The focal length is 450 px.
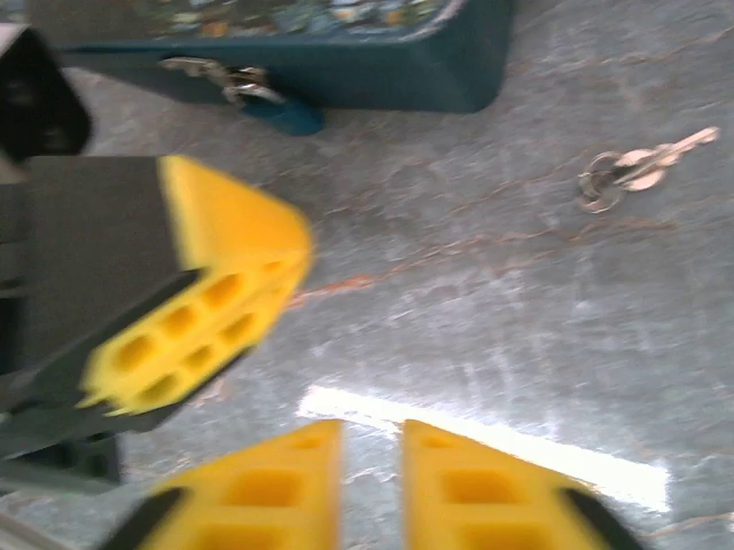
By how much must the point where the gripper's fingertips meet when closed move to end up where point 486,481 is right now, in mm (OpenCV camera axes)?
(18, -1, -22)

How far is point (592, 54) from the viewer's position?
152mm

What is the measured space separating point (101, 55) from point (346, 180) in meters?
0.096

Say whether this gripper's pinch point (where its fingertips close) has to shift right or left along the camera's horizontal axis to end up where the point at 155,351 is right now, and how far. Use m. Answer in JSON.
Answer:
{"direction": "left", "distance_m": 0.049}

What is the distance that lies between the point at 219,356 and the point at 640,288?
0.137 metres

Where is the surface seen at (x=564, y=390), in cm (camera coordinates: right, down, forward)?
(7.1, 4.3, 16.3)

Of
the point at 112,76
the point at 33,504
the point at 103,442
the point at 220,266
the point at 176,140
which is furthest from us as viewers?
the point at 33,504

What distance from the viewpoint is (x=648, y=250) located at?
5.87 inches

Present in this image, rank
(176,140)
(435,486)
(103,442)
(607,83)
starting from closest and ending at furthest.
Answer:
(435,486)
(103,442)
(607,83)
(176,140)

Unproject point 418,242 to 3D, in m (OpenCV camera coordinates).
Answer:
(0.019, -0.012, 0.181)

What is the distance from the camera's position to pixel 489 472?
7.1 cm

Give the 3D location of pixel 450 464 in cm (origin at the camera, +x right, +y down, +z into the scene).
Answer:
(1.3, 3.1, 7.1)

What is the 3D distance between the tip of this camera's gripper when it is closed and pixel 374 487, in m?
0.119

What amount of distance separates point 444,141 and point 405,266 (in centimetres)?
5.1

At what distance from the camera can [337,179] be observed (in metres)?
0.193

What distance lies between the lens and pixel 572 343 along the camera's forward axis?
0.161 meters

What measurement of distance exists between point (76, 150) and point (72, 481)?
112 millimetres

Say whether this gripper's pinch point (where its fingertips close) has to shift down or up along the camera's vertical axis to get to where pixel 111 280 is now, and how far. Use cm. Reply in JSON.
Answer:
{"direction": "up", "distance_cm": 3.3}

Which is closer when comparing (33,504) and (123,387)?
(123,387)

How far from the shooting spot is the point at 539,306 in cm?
16.4

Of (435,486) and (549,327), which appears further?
(549,327)

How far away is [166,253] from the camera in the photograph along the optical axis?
0.093 m

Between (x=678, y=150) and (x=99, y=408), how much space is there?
180mm

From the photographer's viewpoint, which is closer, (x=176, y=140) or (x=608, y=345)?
(x=608, y=345)

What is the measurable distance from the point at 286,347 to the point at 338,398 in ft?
0.112

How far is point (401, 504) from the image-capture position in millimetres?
192

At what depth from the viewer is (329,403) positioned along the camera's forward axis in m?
0.203
